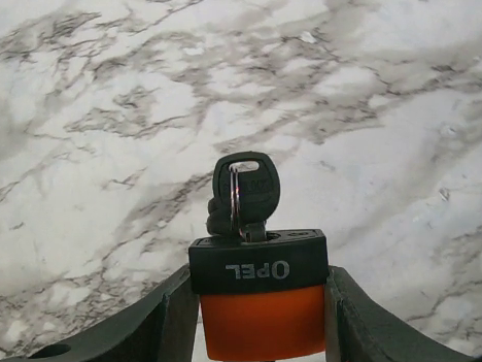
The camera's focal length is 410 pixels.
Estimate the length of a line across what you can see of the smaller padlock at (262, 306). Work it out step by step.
True span: about 4.1 cm
Edge pixels: (257, 243), (267, 361)
Span in pixels = sqrt((267 - 257)^2 + (361 - 243)^2) = 118 px
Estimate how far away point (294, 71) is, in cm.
29.3
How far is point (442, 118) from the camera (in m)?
0.275
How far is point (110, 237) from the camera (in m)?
0.275
